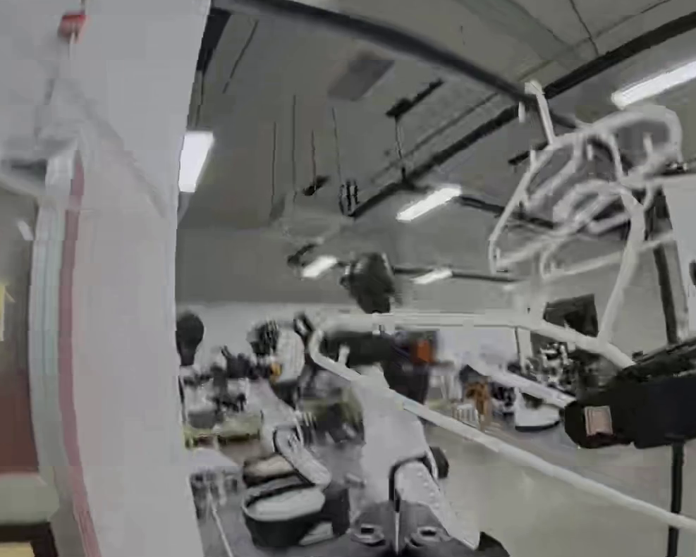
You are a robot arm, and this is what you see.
Depth comparison between point x=390, y=240 and point x=678, y=75: which is farther?
A. point x=678, y=75 B. point x=390, y=240
Answer: B
Depth comparison between point x=524, y=25 and point x=119, y=538: which is farther?
A. point x=119, y=538 B. point x=524, y=25
Answer: B
Depth comparison between point x=392, y=182 and point x=212, y=521: which is farther?
A. point x=392, y=182 B. point x=212, y=521
Answer: A
how about point x=282, y=412, is it farther than 1 m from the camera
A. No B. Yes
Answer: B
I need the actual distance from point x=678, y=75 to point x=524, y=25, not the on-screen one.
A. 0.82 m B. 1.64 m
Answer: B
